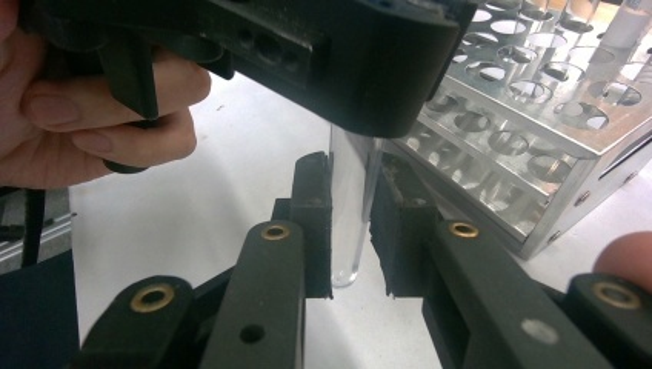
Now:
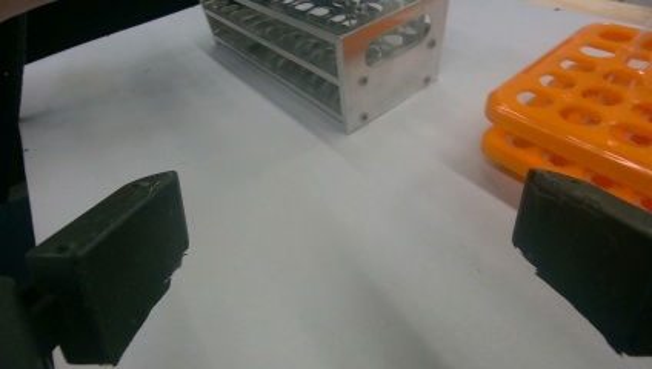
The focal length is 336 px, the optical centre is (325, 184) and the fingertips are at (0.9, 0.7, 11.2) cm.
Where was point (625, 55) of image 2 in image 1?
out of view
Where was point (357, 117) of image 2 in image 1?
[547, 239]
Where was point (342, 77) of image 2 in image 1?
[564, 200]
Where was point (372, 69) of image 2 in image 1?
[599, 183]
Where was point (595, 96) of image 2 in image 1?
out of view
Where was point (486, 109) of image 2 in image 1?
out of view
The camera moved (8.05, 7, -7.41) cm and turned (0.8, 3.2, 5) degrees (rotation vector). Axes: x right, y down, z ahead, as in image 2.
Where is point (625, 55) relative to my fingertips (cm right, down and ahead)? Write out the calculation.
Same point in image 1: out of view, so can't triangulate
Estimated depth ≈ 19.2 cm
Right of the camera ≈ 17.3 cm
Down from the camera ≈ -7.5 cm
From the fingertips = (right, down, depth) - fingertips = (17.3, -7.5, 19.2) - (0.9, 0.7, 11.2) = (16.4, -8.2, 8.0) cm
Between the fingers? no
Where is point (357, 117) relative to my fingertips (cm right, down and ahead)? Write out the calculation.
Same point in image 1: (547, 239)
Lens distortion: small
Corrected for the turn = (547, 239) rotated by (-0.8, -3.2, -5) degrees = (525, 224)
Disparity in x = 525 - 357 = 168 px
Pixels from centre = 525 - 325 = 200 px
Depth = (focal length × move right - pixels from centre × move ahead) / disparity = (336 × 8.05 - 200 × (-7.41)) / 168 = (2704.8 - (-1482)) / 168 = 4186.8 / 168 = 24.9 cm
Right of the camera = (x - centre x) × depth / focal length = (357 - 325) × 24.9 / 336 = 2.4 cm
Down from the camera = (y - centre y) × depth / focal length = (117 - 184) × 24.9 / 336 = -5.0 cm
From the fingertips = (right, down, depth) - fingertips = (2.4, -5.0, 24.9) - (0.9, 0.7, 11.2) = (1.5, -5.7, 13.7) cm
Between the fingers? no
